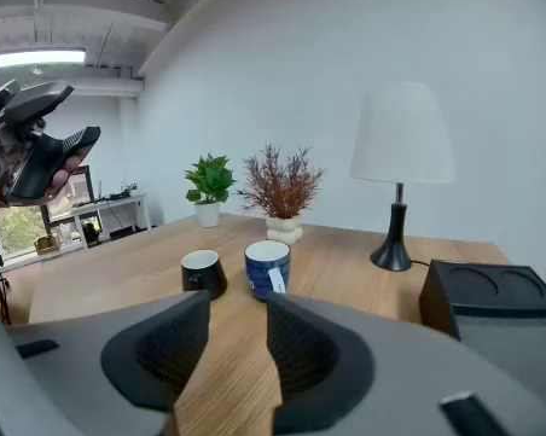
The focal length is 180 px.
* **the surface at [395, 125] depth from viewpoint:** 26.4 cm
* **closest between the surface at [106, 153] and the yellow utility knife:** no yellow utility knife visible
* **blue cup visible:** true
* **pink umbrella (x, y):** not found
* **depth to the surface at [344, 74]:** 77.0 cm
